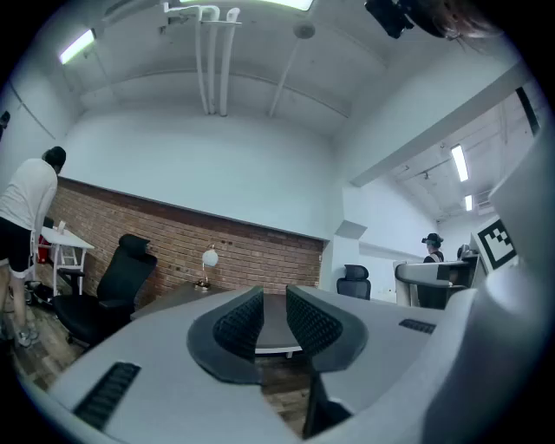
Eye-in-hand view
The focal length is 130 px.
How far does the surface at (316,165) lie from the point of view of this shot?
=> Roughly 65.3 in from the viewpoint.
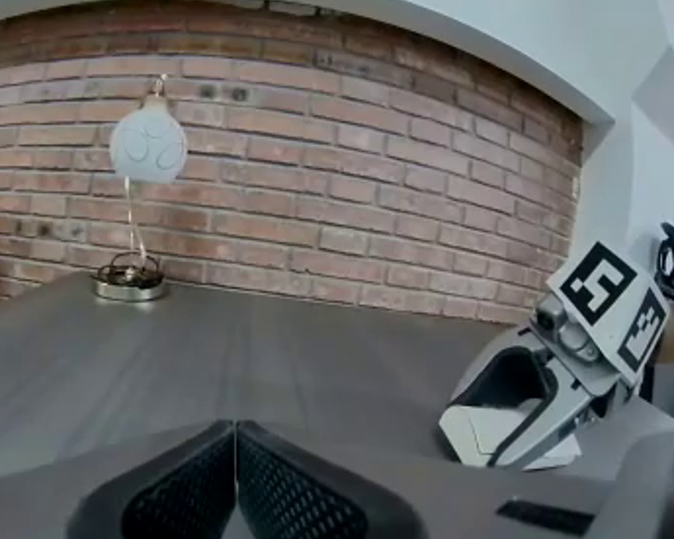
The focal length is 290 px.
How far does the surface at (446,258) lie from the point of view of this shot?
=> Roughly 31.1 in from the viewpoint.
